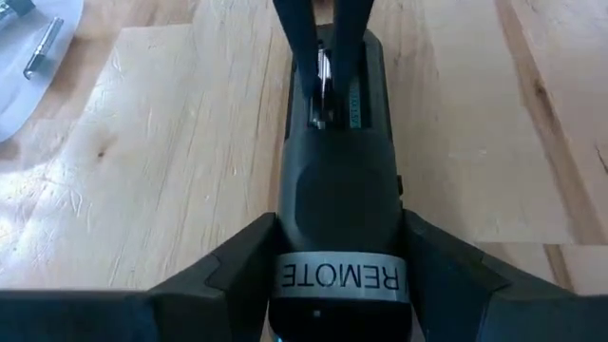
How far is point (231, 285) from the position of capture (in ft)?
0.207

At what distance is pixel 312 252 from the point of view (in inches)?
3.39

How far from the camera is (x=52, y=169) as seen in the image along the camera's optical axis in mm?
140

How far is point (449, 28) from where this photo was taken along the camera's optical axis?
0.522 feet

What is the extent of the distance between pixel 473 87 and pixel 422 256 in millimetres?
94

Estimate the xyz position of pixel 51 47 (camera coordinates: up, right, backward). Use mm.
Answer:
(76, -152, -182)

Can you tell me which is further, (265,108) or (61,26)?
(61,26)

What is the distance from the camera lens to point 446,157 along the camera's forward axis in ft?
0.411

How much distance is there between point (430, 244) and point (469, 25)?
0.135 metres

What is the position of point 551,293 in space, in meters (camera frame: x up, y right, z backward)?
(-0.022, 0.045, -0.056)

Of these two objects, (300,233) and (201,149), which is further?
(201,149)

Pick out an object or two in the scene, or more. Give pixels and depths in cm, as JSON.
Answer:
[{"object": "black remote", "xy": [337, 190], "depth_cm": 9.5}]

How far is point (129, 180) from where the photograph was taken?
0.134 meters

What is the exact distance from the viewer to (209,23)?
7.05 inches

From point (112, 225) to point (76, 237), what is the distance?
1.5 centimetres

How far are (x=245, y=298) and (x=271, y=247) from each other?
0.076 feet

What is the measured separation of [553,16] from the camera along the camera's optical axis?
0.156m

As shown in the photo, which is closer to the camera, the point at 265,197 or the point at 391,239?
the point at 391,239
